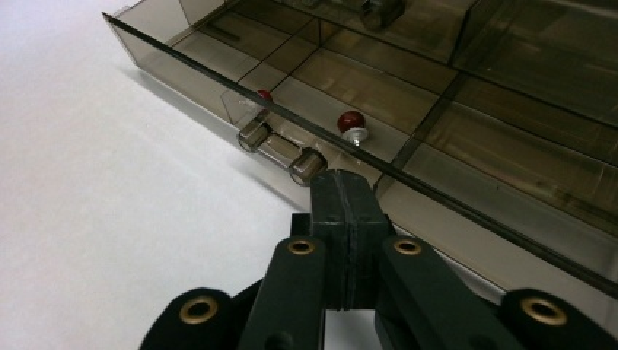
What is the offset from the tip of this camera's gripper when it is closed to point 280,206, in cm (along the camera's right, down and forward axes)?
(-1.9, 0.6, 0.9)

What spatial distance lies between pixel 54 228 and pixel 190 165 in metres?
0.06

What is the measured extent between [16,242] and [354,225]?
136 mm

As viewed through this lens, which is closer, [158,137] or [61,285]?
[61,285]

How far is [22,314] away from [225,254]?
71 millimetres

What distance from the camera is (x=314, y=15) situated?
113mm

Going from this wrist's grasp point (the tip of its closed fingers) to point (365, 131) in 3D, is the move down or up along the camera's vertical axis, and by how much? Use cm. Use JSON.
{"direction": "up", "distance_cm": 2.4}

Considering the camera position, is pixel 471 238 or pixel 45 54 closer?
pixel 471 238

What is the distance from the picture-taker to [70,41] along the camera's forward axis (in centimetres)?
19.6

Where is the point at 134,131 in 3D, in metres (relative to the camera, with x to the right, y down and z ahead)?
(-0.082, -0.020, 0.149)

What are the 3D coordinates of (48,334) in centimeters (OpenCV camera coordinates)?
(-8.5, 5.3, 10.3)

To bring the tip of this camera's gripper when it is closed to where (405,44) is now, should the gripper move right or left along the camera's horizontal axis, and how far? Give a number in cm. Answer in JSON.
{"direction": "right", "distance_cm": 2.3}

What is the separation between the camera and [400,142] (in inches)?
5.15

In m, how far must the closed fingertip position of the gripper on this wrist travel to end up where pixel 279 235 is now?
0.03

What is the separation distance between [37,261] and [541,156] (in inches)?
7.61

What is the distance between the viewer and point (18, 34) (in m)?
0.21

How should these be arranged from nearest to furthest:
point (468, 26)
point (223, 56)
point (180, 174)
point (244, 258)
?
point (468, 26) < point (244, 258) < point (180, 174) < point (223, 56)

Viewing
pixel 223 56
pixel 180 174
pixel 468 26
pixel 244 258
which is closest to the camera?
pixel 468 26

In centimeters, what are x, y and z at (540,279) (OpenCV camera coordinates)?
(6.2, 2.8, 8.5)

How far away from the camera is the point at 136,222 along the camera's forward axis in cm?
12.3

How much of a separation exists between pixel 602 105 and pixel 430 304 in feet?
0.24

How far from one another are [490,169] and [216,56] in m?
0.14

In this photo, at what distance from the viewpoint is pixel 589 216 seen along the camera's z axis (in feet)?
0.35

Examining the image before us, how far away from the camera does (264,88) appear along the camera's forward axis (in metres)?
0.15

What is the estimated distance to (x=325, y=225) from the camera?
0.234 ft

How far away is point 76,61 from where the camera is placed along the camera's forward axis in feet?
0.60
